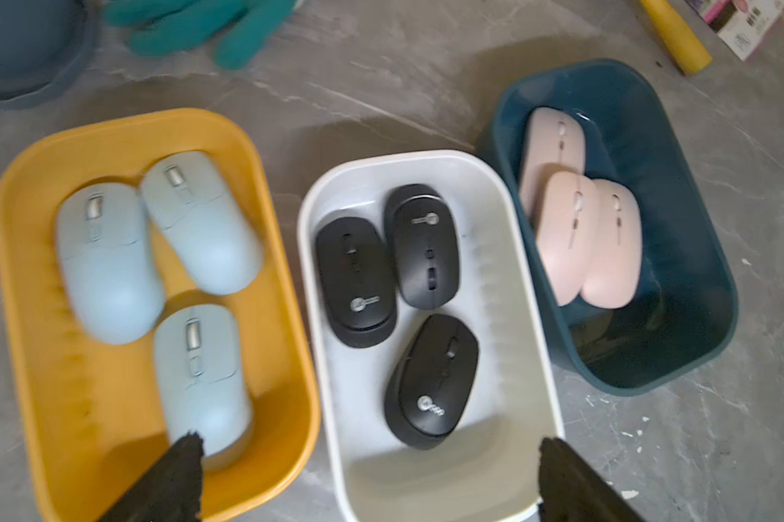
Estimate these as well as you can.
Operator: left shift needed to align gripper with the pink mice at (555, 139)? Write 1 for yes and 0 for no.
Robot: 0
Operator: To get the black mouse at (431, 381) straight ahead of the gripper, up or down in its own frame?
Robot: Down.
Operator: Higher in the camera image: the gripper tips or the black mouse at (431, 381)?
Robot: The black mouse at (431, 381).
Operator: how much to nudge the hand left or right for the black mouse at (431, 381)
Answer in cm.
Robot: 5.3 cm to the right.
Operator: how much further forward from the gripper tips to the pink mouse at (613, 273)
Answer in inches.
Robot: 9.8 in.
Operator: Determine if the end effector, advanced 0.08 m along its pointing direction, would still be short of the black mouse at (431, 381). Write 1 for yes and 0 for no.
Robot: 1
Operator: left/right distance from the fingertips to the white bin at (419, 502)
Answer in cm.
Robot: 4.2 cm to the right.
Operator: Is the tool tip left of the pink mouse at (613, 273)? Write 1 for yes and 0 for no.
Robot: 1
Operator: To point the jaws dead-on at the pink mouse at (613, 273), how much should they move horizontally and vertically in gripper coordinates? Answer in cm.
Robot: 22.2 cm to the right, 11.2 cm down.
